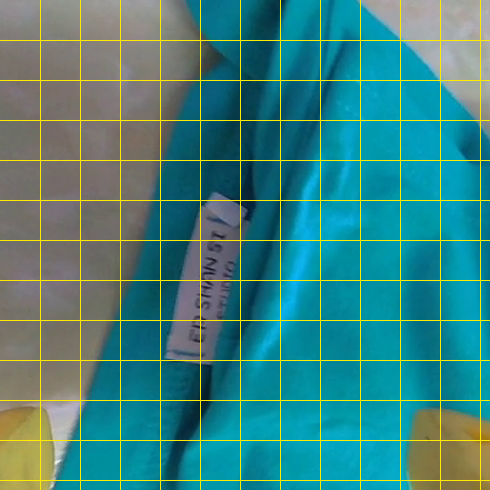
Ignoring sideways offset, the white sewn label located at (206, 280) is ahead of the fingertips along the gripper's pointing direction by 1.9 inches.
